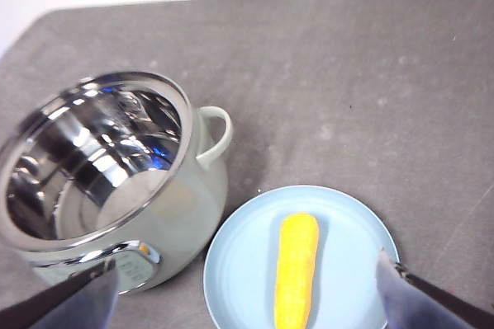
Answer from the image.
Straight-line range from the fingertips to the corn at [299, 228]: 26.1 centimeters.
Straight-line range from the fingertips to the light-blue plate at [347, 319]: 26.6 centimeters.
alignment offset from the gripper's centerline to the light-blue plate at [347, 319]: Right by 9.5 centimeters, then down by 17.1 centimeters.
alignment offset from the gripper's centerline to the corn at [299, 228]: Right by 5.2 centimeters, then down by 10.0 centimeters.
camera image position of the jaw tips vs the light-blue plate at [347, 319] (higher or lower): Higher.
